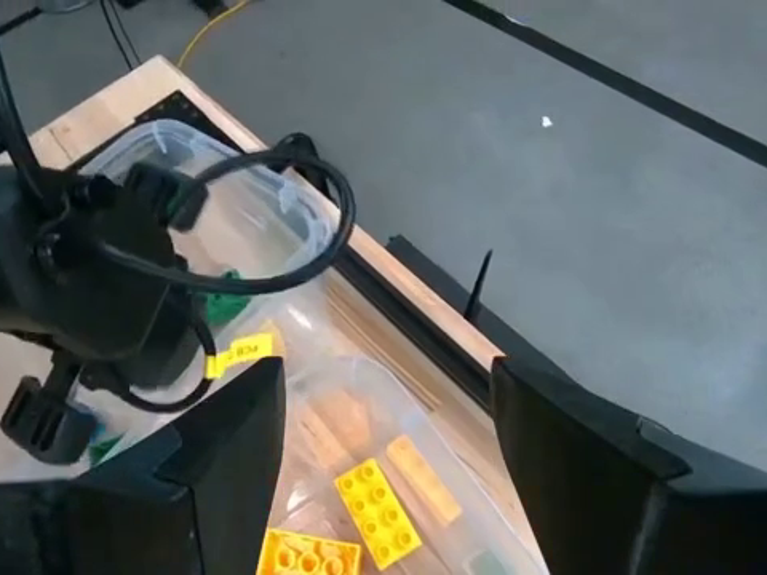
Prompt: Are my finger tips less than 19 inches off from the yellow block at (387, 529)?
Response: yes

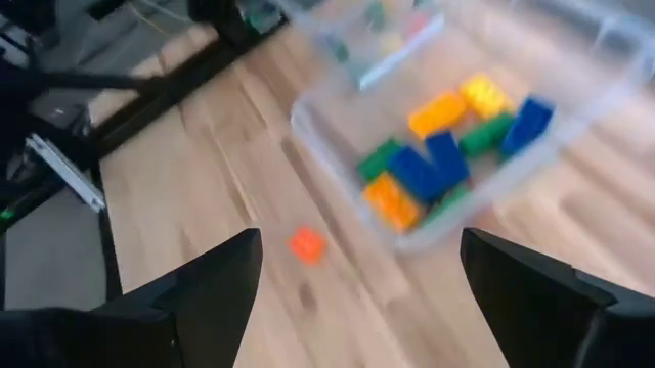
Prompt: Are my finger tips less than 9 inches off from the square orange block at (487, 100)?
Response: no

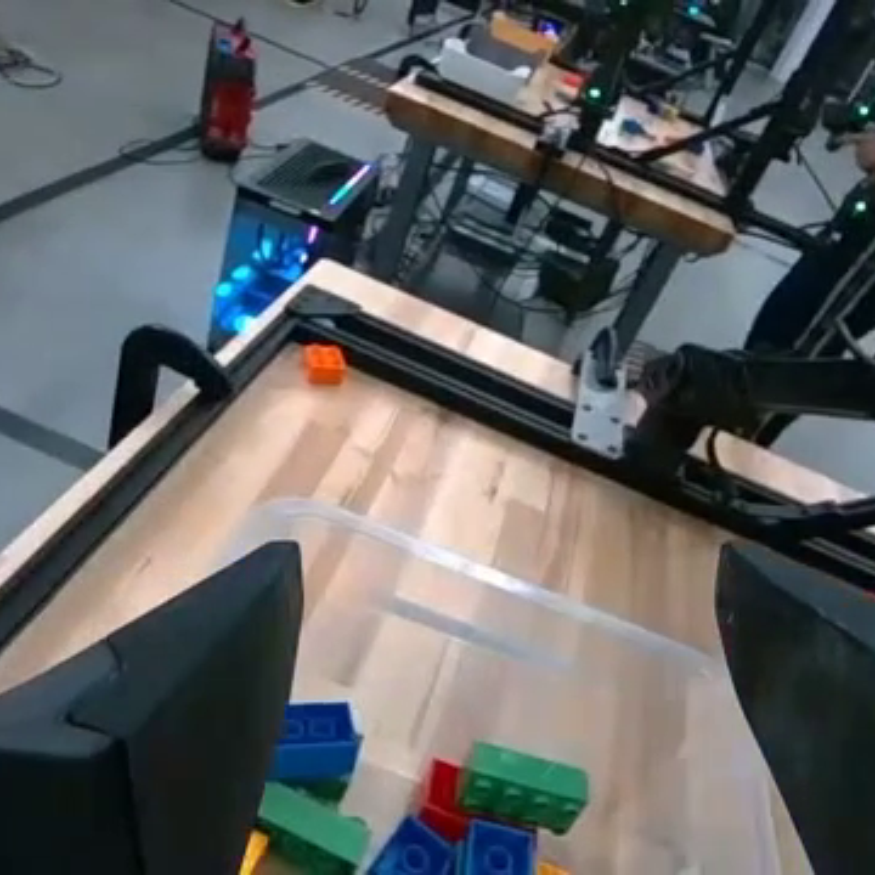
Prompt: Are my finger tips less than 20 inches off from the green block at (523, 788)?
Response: yes

